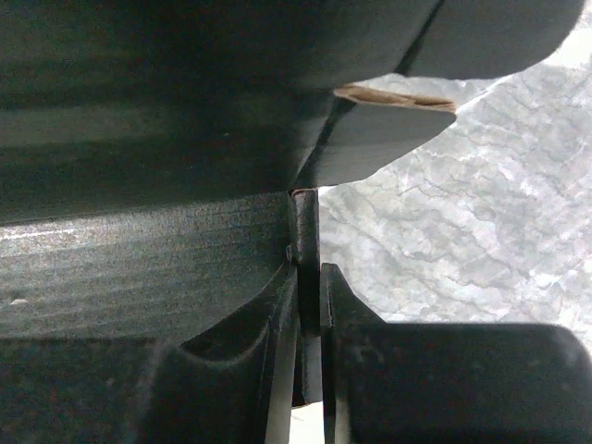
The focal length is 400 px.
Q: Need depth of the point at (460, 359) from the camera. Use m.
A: Approximately 0.031 m
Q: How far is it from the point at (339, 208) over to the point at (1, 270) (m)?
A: Approximately 0.125 m
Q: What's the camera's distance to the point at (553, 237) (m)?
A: Approximately 0.177 m
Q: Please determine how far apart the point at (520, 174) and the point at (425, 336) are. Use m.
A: Approximately 0.161 m
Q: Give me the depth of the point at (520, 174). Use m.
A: Approximately 0.166 m
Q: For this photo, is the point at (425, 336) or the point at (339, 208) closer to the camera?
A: The point at (425, 336)
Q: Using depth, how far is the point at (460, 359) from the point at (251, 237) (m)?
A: Approximately 0.129 m
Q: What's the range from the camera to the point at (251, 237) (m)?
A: Approximately 0.157 m
